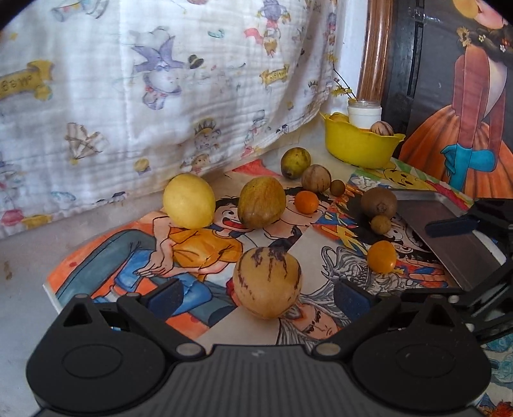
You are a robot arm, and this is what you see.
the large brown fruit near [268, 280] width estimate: 4.8 centimetres.
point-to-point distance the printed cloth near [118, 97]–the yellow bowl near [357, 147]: 45.8 centimetres.
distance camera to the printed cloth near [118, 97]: 14.1 centimetres.
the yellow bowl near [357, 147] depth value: 46.2 centimetres.
